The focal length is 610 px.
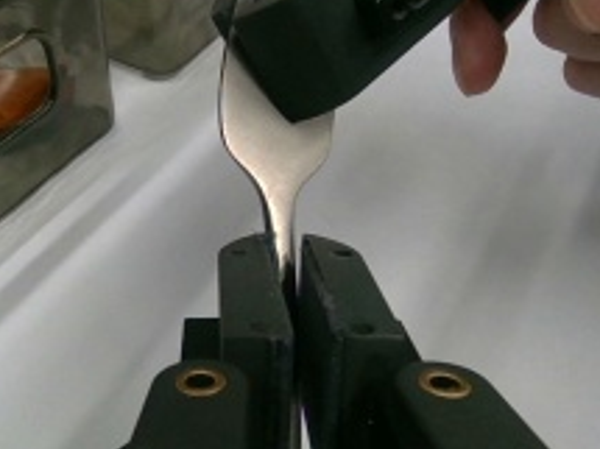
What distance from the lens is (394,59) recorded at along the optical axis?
118 millimetres

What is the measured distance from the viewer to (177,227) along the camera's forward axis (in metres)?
0.224

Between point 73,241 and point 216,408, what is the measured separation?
167 mm

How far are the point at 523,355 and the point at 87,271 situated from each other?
0.150m

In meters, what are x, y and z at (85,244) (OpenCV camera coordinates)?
(-0.078, 0.007, 0.212)

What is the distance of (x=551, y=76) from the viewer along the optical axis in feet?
1.057

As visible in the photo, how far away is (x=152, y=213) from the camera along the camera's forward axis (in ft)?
0.743

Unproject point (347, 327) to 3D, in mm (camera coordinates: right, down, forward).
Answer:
(6, 13, 78)

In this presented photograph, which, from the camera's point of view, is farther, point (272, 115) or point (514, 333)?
point (514, 333)

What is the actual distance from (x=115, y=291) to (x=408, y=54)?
0.200 metres

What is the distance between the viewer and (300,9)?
0.092 meters

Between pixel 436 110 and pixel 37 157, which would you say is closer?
pixel 37 157

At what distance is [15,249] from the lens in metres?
0.206

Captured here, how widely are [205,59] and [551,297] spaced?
0.612 ft

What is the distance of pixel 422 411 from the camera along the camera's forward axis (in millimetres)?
66

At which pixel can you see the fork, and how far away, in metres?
[274,143], 0.105 metres

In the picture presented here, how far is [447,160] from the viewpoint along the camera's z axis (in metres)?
0.269

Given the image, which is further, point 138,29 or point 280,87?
point 138,29
